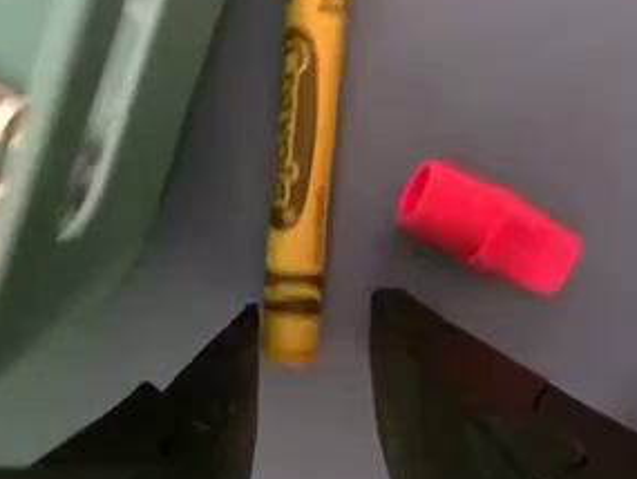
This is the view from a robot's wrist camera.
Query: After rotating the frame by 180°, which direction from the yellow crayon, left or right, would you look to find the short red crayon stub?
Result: left
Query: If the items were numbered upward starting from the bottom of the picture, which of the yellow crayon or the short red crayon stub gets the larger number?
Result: the yellow crayon
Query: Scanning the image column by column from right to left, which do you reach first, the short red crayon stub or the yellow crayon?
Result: the short red crayon stub
